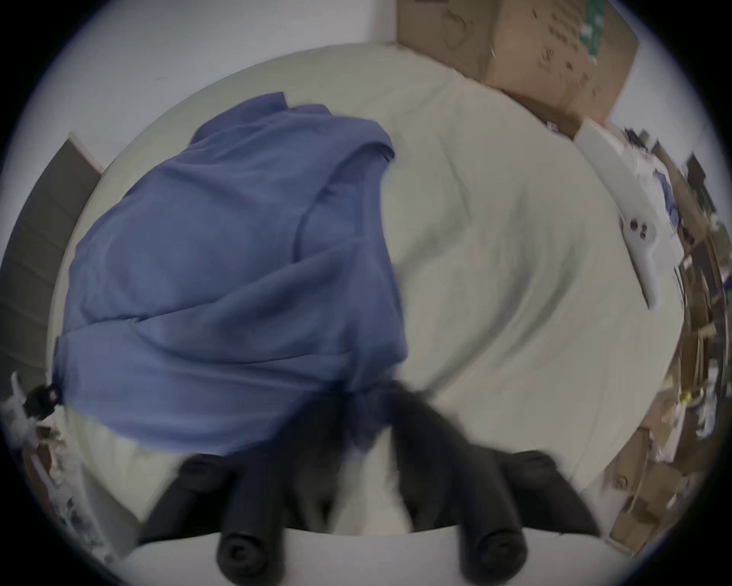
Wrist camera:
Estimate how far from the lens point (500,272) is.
Around 13.4 cm.

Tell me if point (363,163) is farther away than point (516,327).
Yes.

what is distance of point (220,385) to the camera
Around 10.2 cm.

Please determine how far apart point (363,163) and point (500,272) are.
Around 13.5 cm.

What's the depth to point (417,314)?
Around 12.6 cm.

